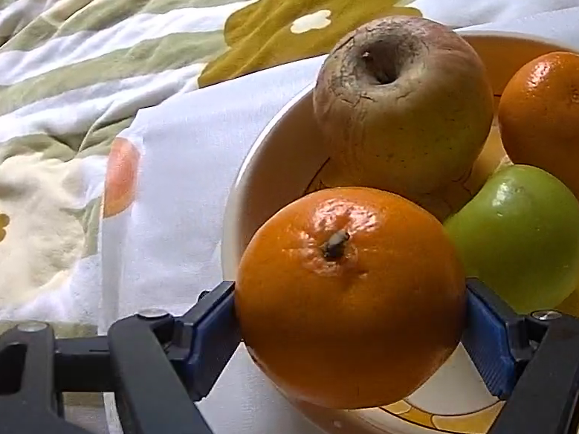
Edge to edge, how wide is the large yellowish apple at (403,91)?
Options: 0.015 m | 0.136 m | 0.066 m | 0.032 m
0.066 m
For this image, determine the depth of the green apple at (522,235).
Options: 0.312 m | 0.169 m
0.169 m
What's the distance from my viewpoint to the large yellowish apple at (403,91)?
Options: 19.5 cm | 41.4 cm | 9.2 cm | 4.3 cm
19.5 cm
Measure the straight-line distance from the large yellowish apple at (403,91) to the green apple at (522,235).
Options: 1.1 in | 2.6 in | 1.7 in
2.6 in
